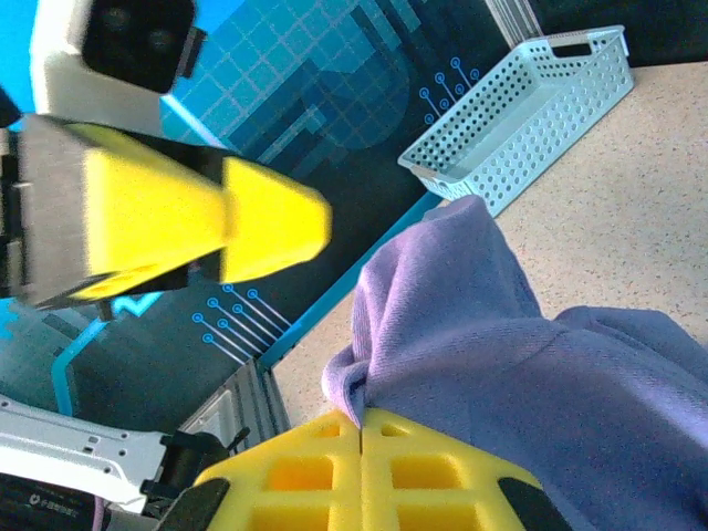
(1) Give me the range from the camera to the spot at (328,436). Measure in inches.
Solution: 3.1 inches.
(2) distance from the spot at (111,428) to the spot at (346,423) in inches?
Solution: 17.2 inches.
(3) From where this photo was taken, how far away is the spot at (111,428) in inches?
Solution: 16.7 inches.
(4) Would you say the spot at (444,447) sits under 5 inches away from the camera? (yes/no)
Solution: Yes.
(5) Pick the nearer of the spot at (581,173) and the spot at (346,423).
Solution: The spot at (346,423).
